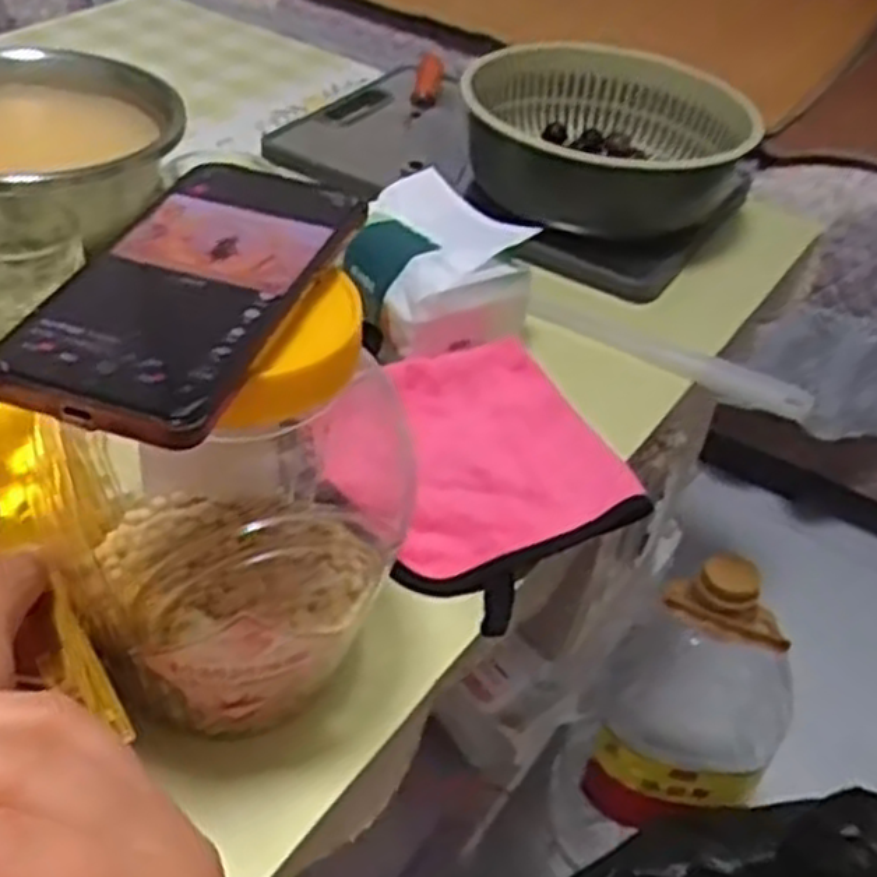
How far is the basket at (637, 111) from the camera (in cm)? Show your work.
Endpoints: (460, 86), (764, 134)
Physical span ≈ 23.8 cm
Span in pixels = √((764 - 460)² + (134 - 86)²) = 308 px
Focal length ≈ 1080 px
Distance = focal length · physical span / span in pixels = 1080 · 23.8 / 308 = 83.5 cm
